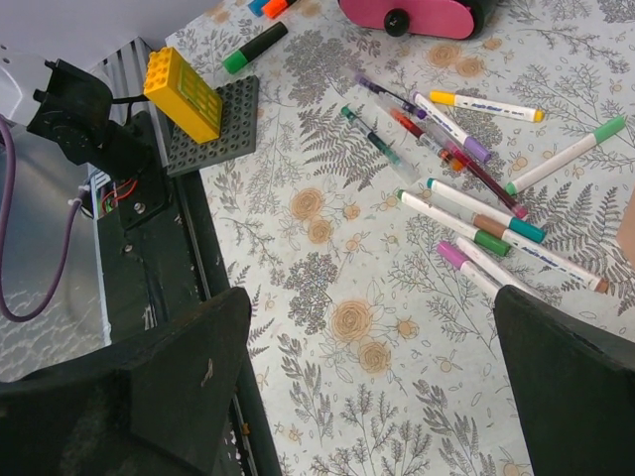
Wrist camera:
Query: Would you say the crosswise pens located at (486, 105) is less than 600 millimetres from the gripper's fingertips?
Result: yes
